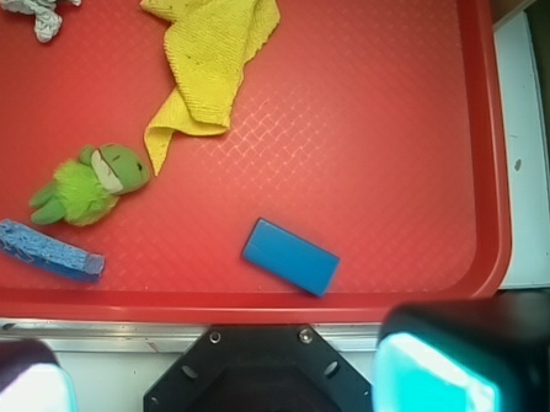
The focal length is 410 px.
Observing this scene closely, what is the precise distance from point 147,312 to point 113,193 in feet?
0.253

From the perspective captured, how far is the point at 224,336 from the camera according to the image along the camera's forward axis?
0.245m

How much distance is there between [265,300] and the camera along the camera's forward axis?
0.260 m

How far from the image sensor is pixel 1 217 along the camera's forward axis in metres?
0.252

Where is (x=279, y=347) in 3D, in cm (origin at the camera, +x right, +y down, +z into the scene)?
(0.3, 8.5, 24.4)

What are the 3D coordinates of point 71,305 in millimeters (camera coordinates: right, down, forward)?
(-126, 63, 240)

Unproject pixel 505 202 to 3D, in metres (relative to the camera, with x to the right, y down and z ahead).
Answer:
(0.155, -0.002, 0.283)

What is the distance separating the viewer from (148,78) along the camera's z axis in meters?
0.271

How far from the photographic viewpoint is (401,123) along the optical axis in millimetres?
290

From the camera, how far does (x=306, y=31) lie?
287 mm

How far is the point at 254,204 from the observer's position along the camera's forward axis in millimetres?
271

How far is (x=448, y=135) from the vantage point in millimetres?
294

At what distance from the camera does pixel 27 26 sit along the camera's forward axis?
0.876 ft

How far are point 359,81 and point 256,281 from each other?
0.509 ft

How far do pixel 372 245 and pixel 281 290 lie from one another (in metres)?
0.068

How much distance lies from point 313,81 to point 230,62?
0.197ft

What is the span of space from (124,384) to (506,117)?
32.8 cm

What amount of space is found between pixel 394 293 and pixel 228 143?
149 millimetres
